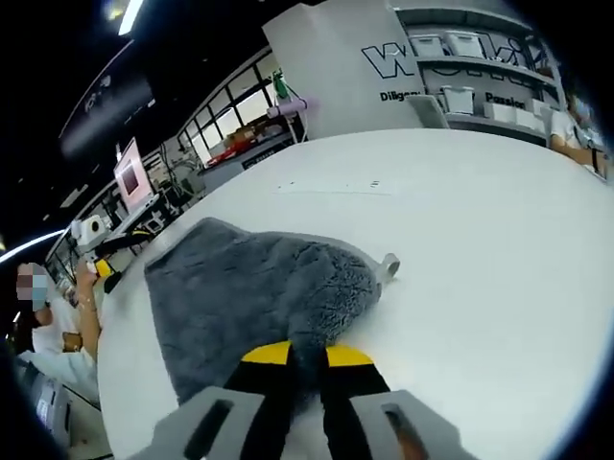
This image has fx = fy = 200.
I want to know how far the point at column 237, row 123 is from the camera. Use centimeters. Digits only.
343.1

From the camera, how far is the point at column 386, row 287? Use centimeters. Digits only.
15.9

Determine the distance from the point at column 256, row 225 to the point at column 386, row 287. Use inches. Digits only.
9.7

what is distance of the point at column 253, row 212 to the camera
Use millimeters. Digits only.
398

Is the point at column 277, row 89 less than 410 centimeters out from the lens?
yep

